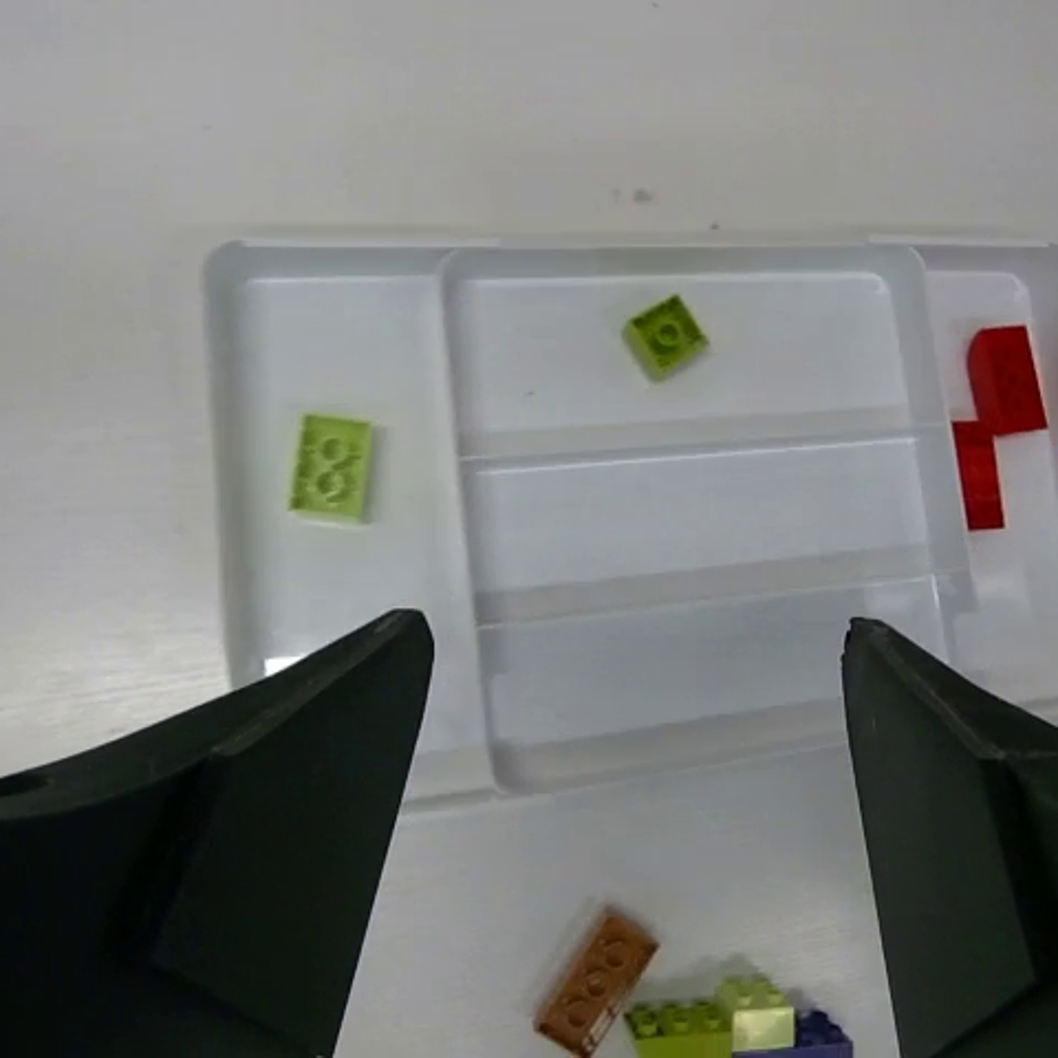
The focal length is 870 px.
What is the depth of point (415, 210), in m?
0.448
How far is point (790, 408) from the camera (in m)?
0.484
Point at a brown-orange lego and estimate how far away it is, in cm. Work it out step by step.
Position in the image: (596, 986)
Edges: (569, 966), (625, 1002)
Size in pixels = sqrt((625 - 569)**2 + (1002 - 966)**2) = 67 px
Actual size ~ 3.3 cm
Distance from the camera = focal length * actual size / size in pixels = 870 * 3.3 / 67 = 42.9 cm
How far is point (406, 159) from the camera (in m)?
0.451
